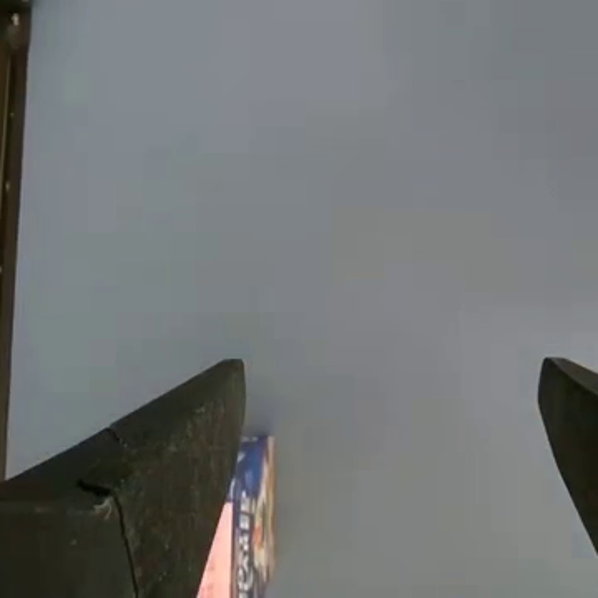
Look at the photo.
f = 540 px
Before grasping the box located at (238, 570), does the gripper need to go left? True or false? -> true
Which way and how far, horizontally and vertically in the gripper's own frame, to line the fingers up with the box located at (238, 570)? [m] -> You'd move 0.056 metres left and 0.118 metres down.
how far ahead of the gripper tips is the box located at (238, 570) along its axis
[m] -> Close to 0.062 metres.
